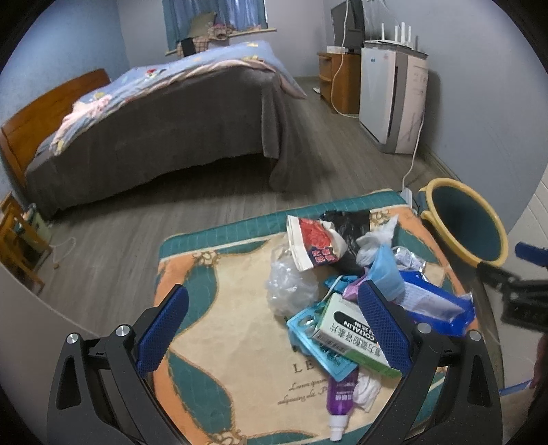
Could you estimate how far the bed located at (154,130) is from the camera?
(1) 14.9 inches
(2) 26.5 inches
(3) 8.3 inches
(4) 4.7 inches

(2) 26.5 inches

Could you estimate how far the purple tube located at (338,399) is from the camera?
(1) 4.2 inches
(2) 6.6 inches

(2) 6.6 inches

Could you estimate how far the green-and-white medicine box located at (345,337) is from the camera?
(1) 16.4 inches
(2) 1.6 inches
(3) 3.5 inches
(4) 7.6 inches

(4) 7.6 inches

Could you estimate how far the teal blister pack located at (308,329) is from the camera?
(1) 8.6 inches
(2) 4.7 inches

(1) 8.6 inches

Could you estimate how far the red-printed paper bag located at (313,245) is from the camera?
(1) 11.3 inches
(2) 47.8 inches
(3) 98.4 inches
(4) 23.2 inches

(1) 11.3 inches

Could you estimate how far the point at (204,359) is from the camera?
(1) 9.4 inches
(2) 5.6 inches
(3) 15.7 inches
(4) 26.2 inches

(1) 9.4 inches

